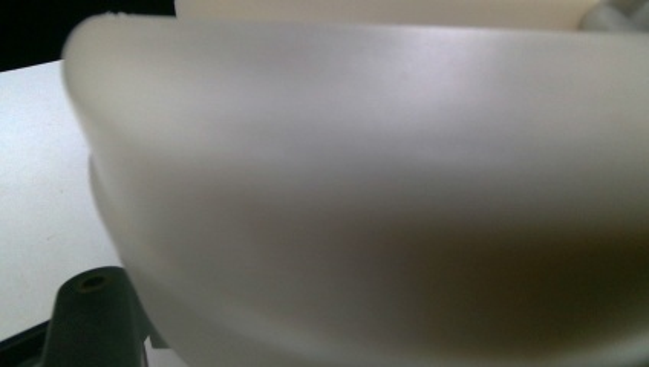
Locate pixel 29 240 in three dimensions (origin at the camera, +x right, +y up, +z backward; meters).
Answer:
(-0.142, -0.028, -0.160)

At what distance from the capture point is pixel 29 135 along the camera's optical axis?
23.2 centimetres

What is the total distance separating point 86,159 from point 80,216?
5.6cm

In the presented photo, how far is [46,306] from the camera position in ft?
0.441

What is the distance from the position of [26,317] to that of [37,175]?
0.104 m

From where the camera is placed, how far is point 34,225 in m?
0.168

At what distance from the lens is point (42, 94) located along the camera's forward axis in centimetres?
28.3

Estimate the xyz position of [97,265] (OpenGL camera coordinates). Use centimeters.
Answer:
(-10.2, -3.7, -14.9)

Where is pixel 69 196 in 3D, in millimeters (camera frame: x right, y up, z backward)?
(-142, -8, -185)

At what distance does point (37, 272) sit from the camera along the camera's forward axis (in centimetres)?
14.7

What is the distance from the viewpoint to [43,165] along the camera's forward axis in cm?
20.5

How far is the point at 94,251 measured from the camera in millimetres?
156

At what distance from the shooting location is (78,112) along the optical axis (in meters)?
0.253

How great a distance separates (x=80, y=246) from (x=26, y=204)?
0.053m

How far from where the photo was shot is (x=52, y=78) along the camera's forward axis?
1.013 ft
